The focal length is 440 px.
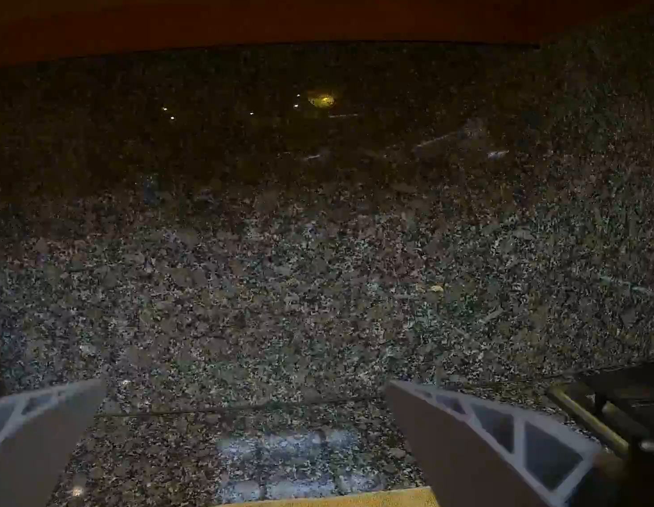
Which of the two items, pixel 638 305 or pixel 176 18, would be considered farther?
pixel 638 305

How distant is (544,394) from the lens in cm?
60.7

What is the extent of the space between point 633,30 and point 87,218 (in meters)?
0.79

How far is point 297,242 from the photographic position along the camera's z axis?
53.5 centimetres

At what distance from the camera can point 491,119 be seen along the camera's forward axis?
56.4 centimetres

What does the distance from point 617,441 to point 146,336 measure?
571mm

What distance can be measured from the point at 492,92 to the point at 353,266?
278 mm

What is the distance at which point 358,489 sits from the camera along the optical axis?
41.8cm

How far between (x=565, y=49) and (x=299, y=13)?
368mm

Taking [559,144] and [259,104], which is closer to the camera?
[259,104]

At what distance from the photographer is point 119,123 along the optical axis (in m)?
0.46

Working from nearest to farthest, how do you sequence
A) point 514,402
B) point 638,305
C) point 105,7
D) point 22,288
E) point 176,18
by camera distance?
point 105,7
point 176,18
point 22,288
point 514,402
point 638,305

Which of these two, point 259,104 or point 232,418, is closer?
point 259,104

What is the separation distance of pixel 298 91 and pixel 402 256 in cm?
24.0

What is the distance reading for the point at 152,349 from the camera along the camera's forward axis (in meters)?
0.52

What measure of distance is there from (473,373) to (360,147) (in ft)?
1.14

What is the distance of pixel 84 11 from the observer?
13.44 inches

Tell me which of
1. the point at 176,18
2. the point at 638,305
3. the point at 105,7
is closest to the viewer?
the point at 105,7

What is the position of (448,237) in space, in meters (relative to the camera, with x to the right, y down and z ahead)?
(0.157, -0.021, 0.578)

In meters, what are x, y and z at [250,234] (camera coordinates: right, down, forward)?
(-0.088, -0.023, 0.520)

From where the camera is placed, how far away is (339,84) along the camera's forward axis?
514 mm

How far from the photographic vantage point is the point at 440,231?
1.884ft

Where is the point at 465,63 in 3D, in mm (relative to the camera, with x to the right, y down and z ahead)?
(174, -232, 544)
